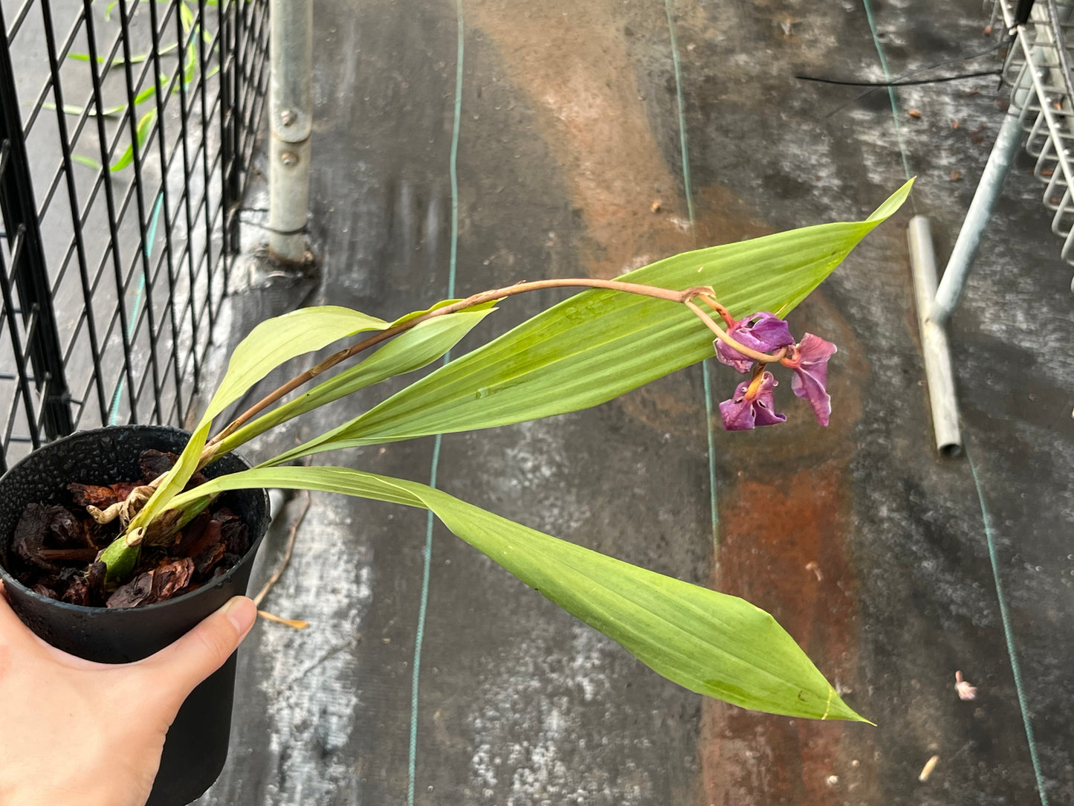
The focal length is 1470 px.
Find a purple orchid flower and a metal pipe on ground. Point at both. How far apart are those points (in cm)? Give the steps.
Purple orchid flower: at (812, 374), depth ≈ 65.7 cm
Metal pipe on ground: at (934, 340), depth ≈ 162.3 cm
Difference in the image plane ≈ 32.1 cm
Depth difference = 162.3 - 65.7 = 96.6 cm
Distance = √(difference in the image plane² + depth difference²) = √(32.1² + 96.6²) = 101.8 cm
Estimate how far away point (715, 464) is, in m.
1.475
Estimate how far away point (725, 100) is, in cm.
194.2
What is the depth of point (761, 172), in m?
1.836
